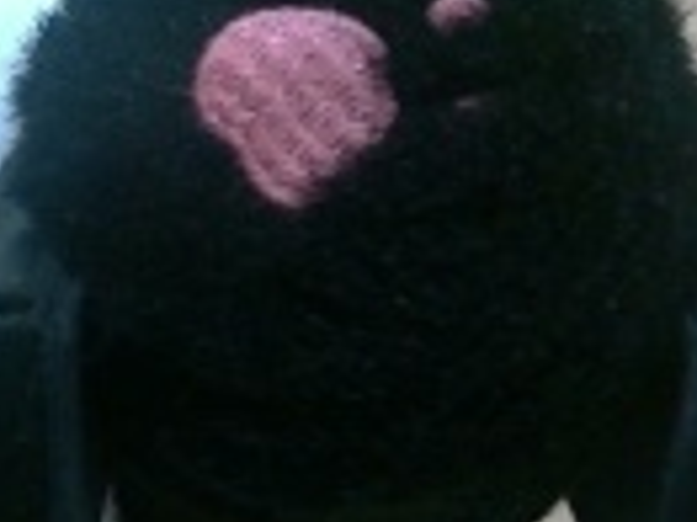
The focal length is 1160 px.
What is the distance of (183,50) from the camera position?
2.92 inches

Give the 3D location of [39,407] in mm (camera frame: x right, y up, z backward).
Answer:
(-20, -9, -73)

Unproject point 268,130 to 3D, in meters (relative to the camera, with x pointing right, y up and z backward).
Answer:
(-0.005, 0.008, -0.073)

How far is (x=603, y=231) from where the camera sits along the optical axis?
2.93 inches

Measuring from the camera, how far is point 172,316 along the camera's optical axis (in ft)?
0.24

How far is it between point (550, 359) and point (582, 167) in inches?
0.48

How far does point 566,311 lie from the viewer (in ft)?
0.24

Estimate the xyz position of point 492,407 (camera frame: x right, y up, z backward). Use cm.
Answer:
(0.9, -0.9, -7.5)

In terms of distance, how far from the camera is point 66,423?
0.244 ft

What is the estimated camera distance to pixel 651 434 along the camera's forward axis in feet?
0.27

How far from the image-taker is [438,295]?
0.07 meters

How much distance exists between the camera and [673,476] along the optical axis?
0.268 feet

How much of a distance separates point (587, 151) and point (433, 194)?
10 millimetres

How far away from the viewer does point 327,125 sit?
0.07 m
